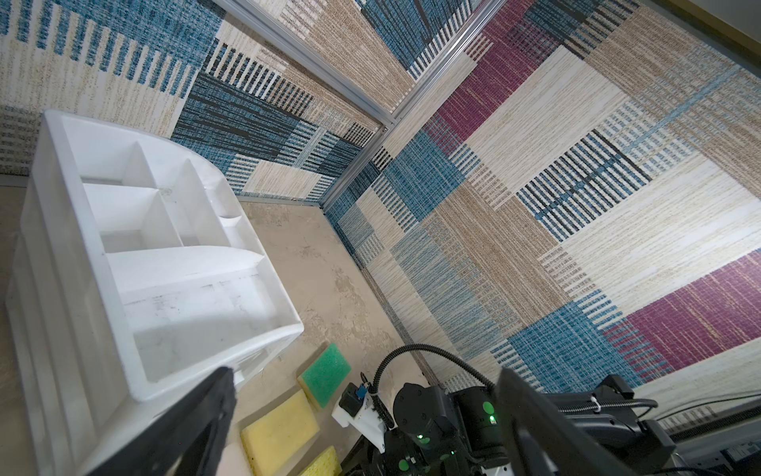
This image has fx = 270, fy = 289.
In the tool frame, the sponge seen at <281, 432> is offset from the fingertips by 136mm left, 365mm down and 178mm forward.
